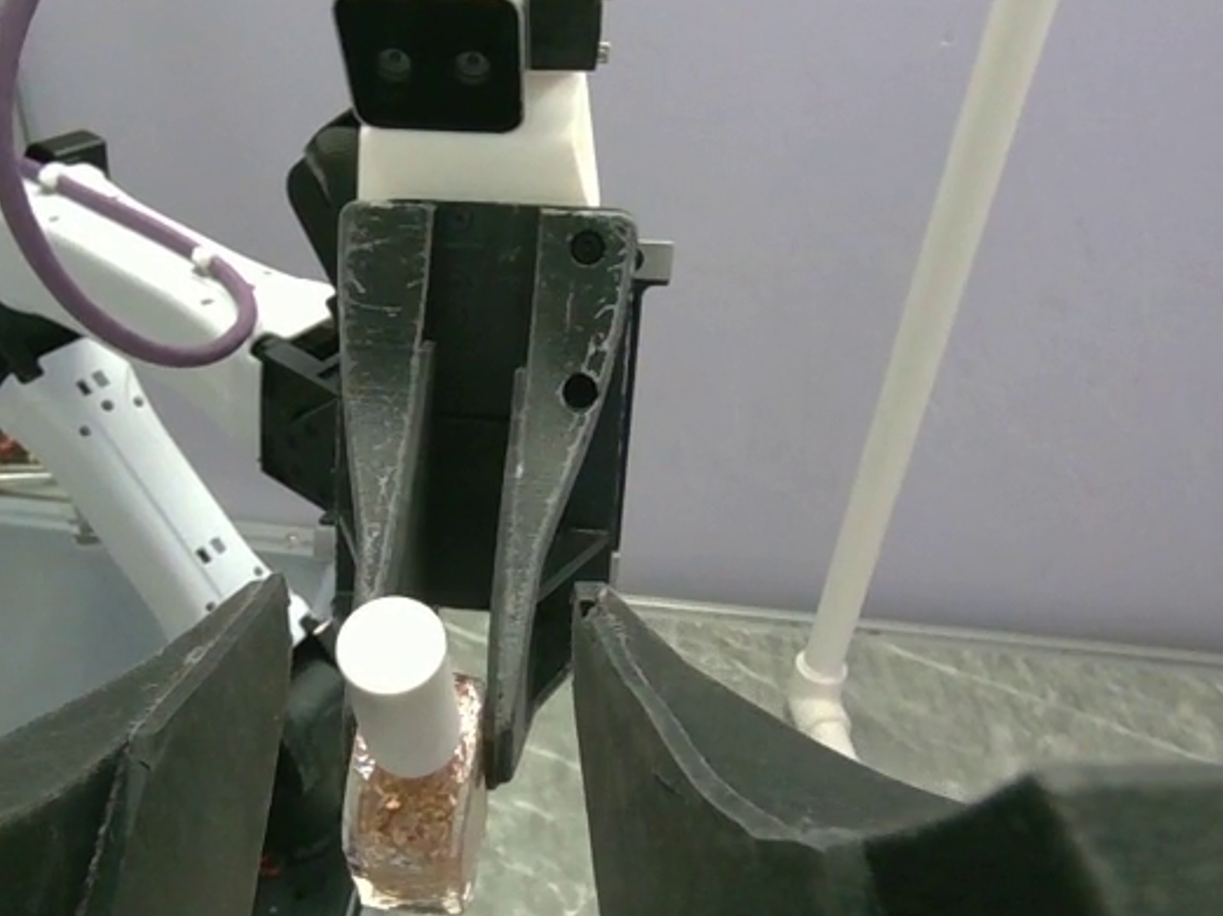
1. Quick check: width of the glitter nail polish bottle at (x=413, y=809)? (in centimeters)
2.0 cm
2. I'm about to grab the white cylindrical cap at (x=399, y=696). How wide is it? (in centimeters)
1.4 cm
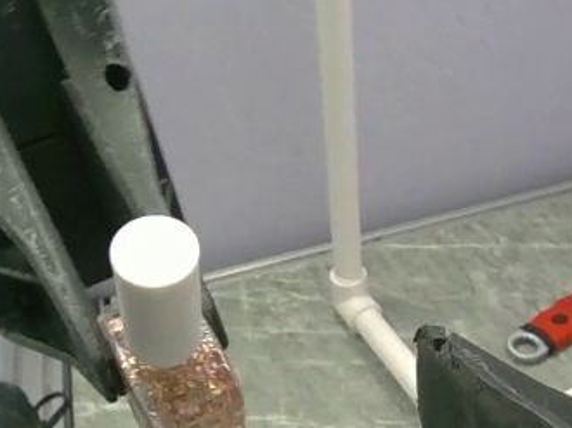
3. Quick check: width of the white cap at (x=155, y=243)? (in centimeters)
1.5 cm
